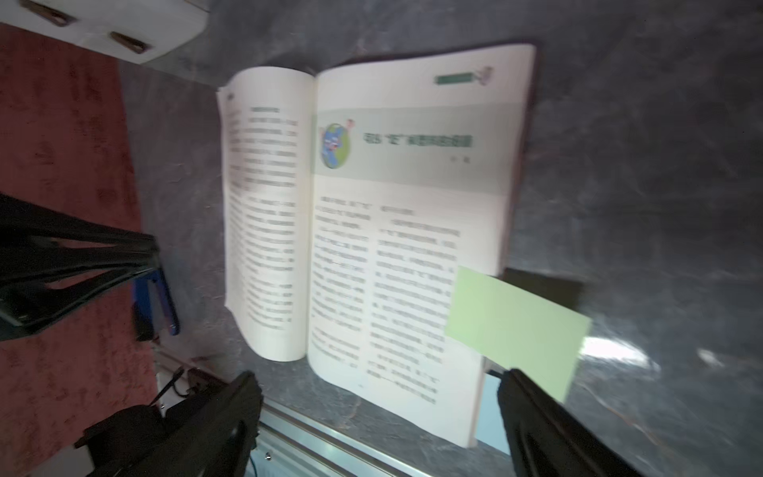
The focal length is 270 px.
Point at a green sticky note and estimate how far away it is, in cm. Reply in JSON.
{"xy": [516, 326], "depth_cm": 17.8}
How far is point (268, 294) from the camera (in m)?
0.258
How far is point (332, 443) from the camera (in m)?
0.300
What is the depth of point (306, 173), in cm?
24.7
